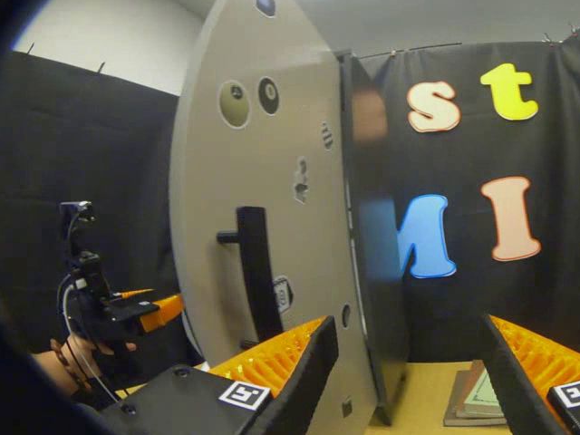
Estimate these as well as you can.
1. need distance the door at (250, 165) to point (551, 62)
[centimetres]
The estimated distance from point (551, 62) to the door at (250, 165) is 114.9 centimetres.
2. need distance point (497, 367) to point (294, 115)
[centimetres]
The estimated distance from point (294, 115) to point (497, 367) is 34.2 centimetres.
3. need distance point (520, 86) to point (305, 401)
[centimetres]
The estimated distance from point (305, 401) to point (520, 86) is 113.2 centimetres.
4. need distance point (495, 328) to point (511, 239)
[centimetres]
The estimated distance from point (511, 239) to point (495, 328) is 80.1 centimetres.
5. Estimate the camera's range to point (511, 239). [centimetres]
Seen from the camera, point (511, 239) lies at a depth of 67.8 centimetres.
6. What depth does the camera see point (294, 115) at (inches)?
Point (294, 115) lies at roughly 13.3 inches from the camera.
